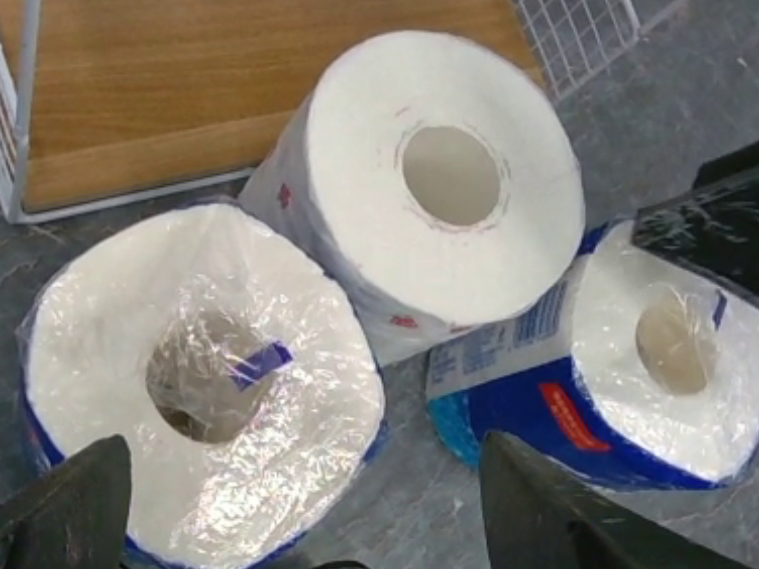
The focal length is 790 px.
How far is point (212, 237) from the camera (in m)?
0.23
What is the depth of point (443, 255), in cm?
26.9
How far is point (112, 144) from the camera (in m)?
0.34
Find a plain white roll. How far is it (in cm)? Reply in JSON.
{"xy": [424, 170], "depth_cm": 28.0}
